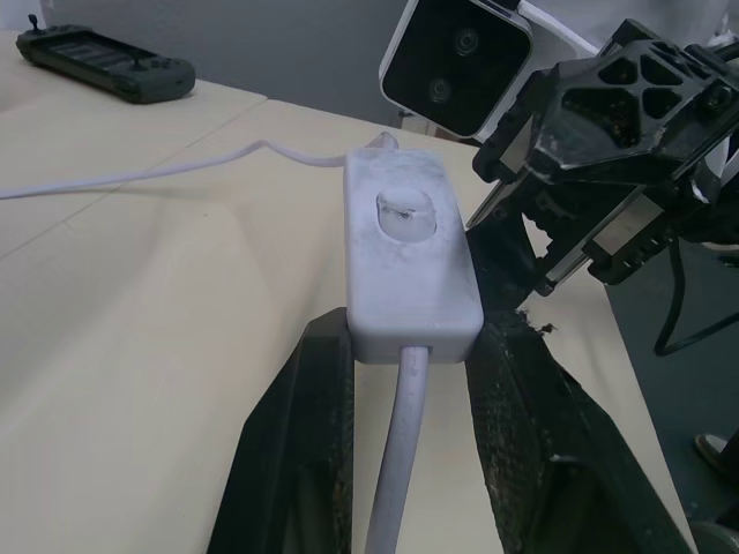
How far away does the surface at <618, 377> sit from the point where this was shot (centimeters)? 29.3 cm
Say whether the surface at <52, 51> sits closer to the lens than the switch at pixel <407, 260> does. no
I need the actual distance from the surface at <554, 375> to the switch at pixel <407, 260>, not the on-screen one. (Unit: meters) 0.035 m
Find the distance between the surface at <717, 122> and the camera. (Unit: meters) 0.089 m
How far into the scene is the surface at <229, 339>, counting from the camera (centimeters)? 25.5 cm
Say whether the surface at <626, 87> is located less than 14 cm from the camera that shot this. yes
